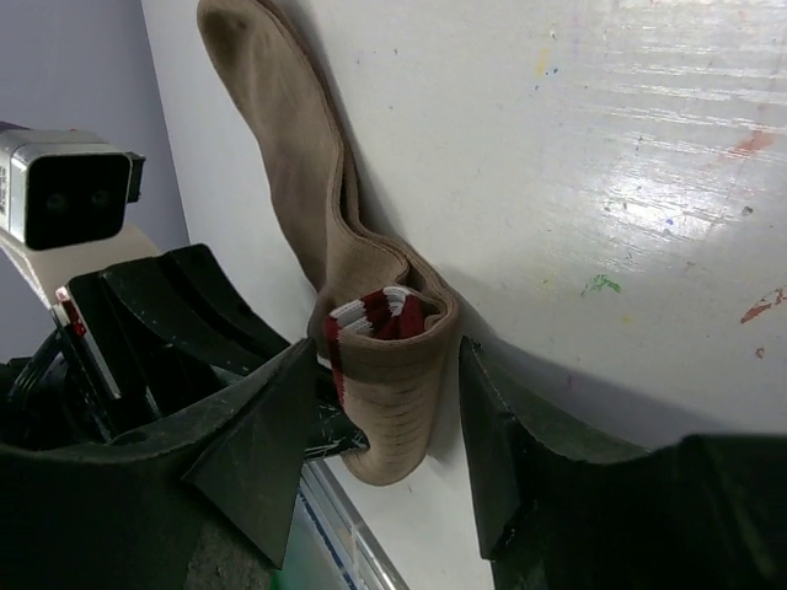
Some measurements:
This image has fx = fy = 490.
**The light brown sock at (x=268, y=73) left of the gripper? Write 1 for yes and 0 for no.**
1

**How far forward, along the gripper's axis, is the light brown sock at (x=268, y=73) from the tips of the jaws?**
5.1in

